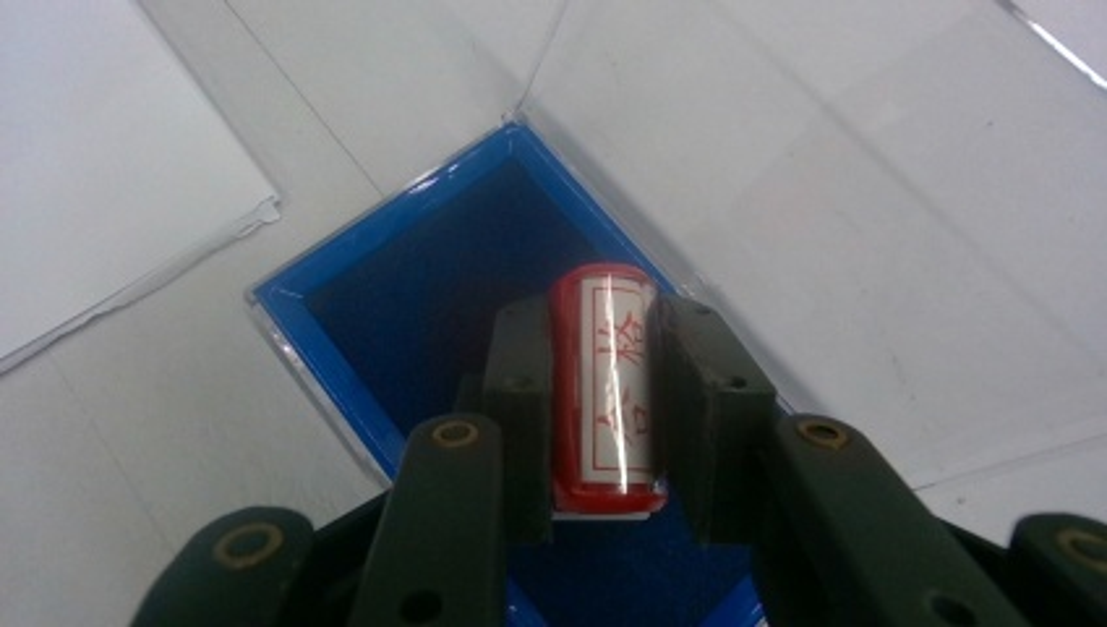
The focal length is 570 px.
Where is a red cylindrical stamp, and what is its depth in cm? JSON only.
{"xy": [601, 296], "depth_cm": 9.3}
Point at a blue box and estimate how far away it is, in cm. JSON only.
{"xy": [374, 309], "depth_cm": 13.7}
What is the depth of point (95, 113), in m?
0.159
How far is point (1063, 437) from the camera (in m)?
0.162
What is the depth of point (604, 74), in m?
0.184
